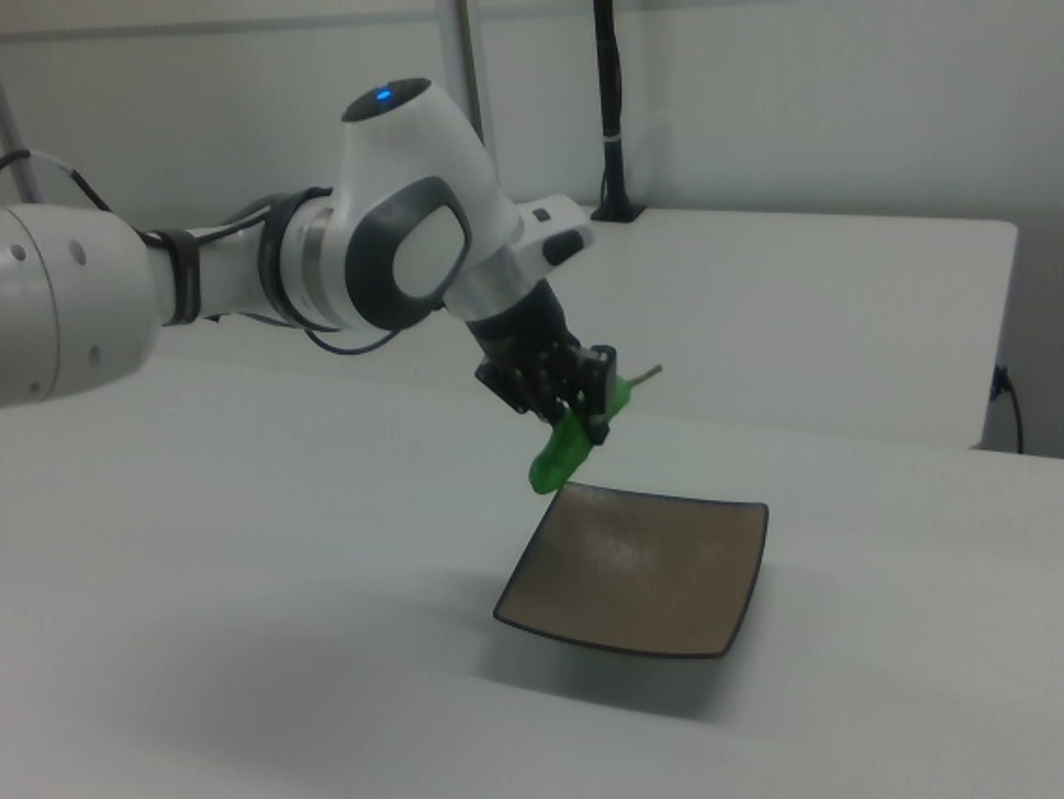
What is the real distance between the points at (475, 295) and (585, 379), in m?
0.151
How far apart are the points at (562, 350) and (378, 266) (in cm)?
21.5
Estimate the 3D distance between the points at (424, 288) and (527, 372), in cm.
19.8
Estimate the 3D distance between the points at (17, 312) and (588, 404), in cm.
50.7
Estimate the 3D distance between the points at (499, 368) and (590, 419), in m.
0.090
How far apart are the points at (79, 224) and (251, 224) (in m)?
0.222
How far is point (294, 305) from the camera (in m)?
0.815
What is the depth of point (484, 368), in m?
0.986
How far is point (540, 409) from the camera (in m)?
0.989
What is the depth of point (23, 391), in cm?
60.9
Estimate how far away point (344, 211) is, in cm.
76.8
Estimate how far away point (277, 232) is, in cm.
81.0
